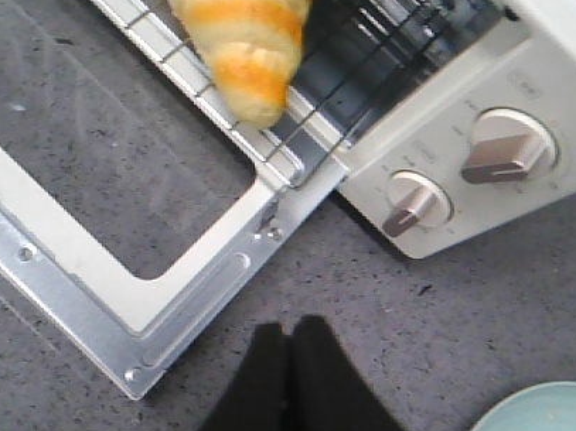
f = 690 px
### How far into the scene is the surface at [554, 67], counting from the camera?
Around 246 mm.

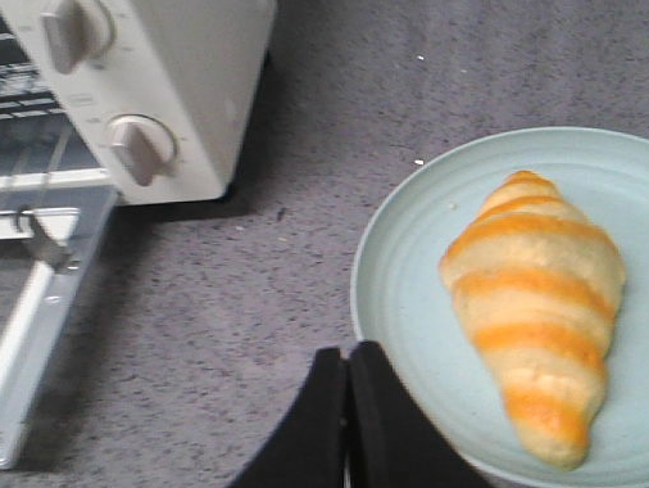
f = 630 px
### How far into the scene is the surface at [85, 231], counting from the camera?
Around 367 mm.

